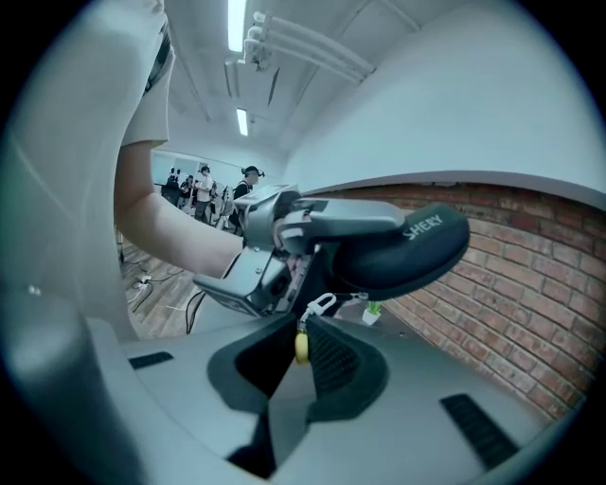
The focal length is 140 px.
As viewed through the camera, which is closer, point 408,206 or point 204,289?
point 204,289

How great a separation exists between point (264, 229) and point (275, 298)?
0.188 ft

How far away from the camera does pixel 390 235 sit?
10.0 centimetres

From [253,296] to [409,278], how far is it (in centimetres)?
11.7

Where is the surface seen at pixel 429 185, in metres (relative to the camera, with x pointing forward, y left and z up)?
(0.543, -0.617, 0.285)

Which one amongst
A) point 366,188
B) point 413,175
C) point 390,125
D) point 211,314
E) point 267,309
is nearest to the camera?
point 267,309

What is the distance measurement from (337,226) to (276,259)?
5.4 centimetres

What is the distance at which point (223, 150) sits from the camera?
364.4 cm

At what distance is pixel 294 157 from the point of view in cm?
327.5

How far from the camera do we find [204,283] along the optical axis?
9.3 centimetres

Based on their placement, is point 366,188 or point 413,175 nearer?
point 413,175

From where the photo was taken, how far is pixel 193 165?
354.1 cm

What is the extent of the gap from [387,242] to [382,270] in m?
0.02

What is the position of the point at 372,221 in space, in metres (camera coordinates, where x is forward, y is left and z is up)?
(0.099, -0.050, 0.016)

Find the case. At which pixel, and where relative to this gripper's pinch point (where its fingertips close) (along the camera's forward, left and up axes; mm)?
[406,249], offset (-14, -83, 48)

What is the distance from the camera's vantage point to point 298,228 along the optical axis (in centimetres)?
12.0

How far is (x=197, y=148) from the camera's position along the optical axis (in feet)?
11.06

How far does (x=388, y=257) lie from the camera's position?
9.7cm
